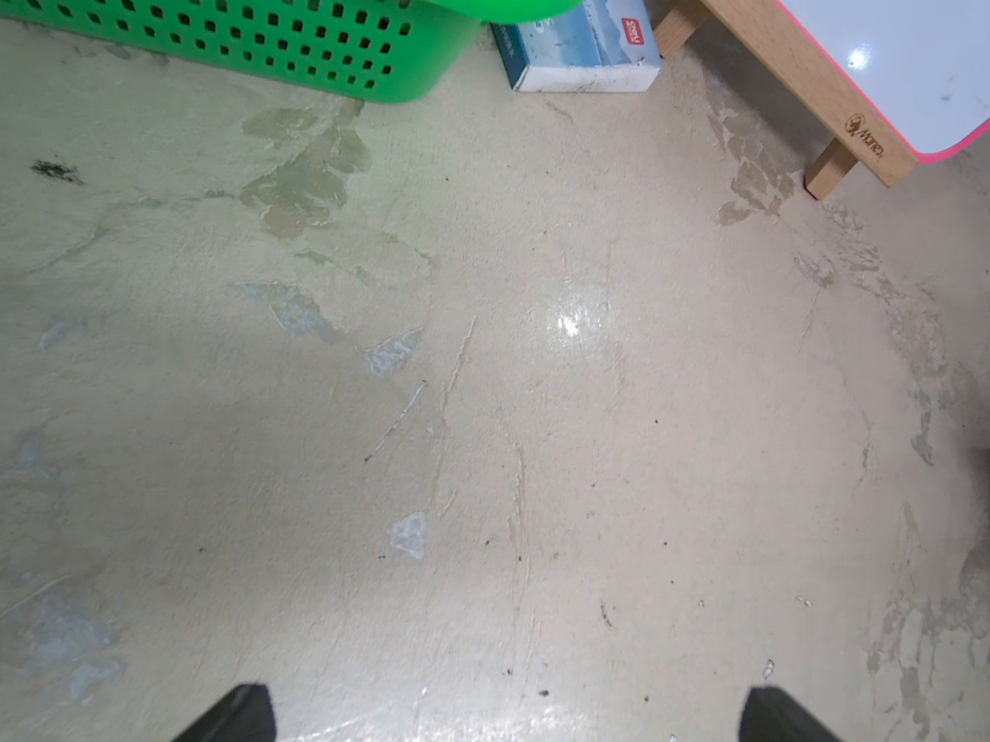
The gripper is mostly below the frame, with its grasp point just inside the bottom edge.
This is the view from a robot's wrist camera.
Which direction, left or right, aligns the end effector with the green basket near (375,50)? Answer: The green basket near (375,50) is positioned to the gripper's left.
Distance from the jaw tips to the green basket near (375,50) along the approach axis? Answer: The forward offset of the green basket near (375,50) from the gripper's fingertips along the gripper's axis is 0.159 metres.
